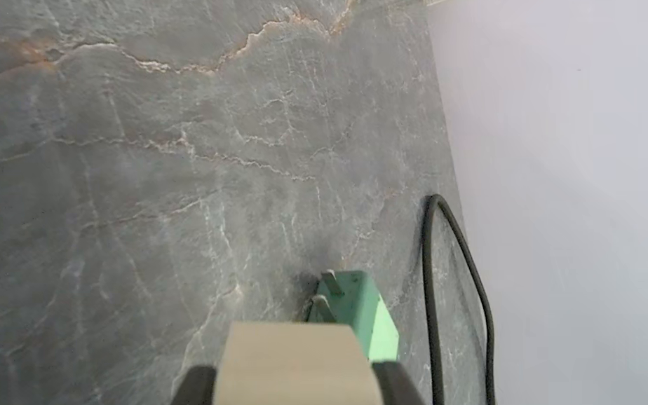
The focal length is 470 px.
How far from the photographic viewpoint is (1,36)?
0.112 meters

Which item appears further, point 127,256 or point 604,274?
point 604,274

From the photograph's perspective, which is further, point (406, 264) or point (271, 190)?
point (406, 264)

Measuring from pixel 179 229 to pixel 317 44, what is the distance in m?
0.154

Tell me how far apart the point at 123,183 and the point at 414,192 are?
0.282m

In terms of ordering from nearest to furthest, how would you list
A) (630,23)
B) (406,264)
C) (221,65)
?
(221,65) → (406,264) → (630,23)

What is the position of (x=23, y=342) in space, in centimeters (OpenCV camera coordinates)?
(-7.3, 3.1, 11.5)

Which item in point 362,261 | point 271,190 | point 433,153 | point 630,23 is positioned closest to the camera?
point 271,190

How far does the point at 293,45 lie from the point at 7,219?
0.170 metres

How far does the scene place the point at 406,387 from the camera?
81 millimetres

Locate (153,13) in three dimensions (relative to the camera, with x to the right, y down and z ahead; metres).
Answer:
(-0.062, -0.065, 0.160)

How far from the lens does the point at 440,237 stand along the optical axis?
1.423ft

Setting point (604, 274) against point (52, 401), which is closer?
point (52, 401)

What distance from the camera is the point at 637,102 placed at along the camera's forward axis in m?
0.520

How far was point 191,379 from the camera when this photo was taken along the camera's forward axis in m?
0.091

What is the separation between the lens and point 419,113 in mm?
438

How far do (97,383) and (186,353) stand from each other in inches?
1.31

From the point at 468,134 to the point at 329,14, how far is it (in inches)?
13.51

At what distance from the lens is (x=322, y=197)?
0.831 feet

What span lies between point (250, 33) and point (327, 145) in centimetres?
7.9

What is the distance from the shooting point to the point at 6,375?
0.364ft

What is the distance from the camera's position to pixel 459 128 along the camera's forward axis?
23.42 inches

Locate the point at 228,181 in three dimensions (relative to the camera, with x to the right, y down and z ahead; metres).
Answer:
(-0.038, -0.009, 0.187)
